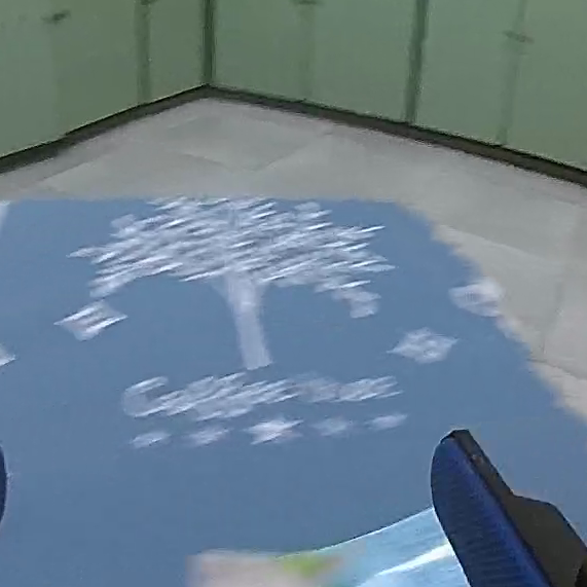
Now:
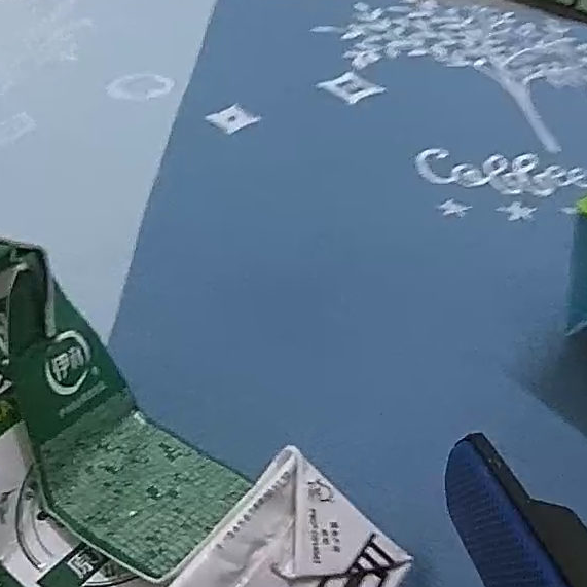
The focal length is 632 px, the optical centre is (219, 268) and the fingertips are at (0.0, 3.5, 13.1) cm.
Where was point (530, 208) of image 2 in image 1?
[223, 430]
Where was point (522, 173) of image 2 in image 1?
[227, 393]
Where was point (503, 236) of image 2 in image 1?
[187, 467]
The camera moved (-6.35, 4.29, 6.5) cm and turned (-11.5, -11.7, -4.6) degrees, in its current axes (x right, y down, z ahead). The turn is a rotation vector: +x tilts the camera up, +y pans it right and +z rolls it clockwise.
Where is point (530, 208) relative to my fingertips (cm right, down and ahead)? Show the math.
Same point in image 1: (223, 430)
Lens distortion: too large to triangulate
Estimated depth ~ 22.0 cm
Right of the camera ~ 11.9 cm
Down from the camera ~ -2.3 cm
Offset = (right, down, depth) - fingertips = (11.9, -2.3, 22.0) - (0.0, 3.5, 13.1) = (11.9, -5.8, 8.9) cm
Would closing now pinch that exact spot? no
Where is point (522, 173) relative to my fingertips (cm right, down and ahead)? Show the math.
Same point in image 1: (227, 393)
Lens distortion: too large to triangulate
Estimated depth ~ 23.8 cm
Right of the camera ~ 12.6 cm
Down from the camera ~ -3.9 cm
Offset = (right, down, depth) - fingertips = (12.6, -3.9, 23.8) - (0.0, 3.5, 13.1) = (12.6, -7.4, 10.7) cm
Would closing now pinch that exact spot? no
